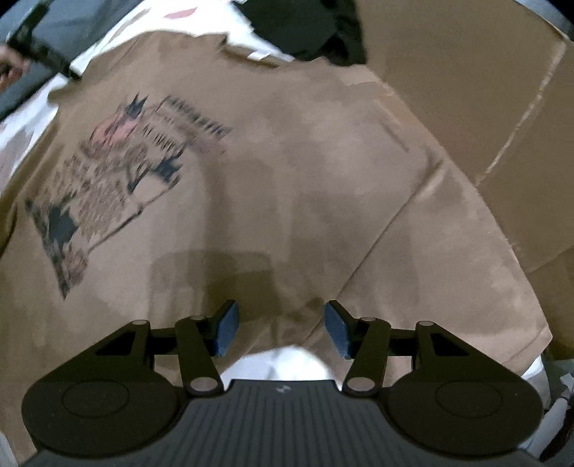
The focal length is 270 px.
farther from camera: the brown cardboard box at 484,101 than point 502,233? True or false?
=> False.
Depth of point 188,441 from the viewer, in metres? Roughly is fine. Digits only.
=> 0.04
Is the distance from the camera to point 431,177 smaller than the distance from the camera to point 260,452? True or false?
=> False.
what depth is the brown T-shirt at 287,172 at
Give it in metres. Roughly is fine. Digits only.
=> 0.23
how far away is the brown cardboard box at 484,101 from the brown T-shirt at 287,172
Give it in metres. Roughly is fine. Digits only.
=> 0.22
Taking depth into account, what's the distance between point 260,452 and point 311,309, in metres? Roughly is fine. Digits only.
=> 0.15
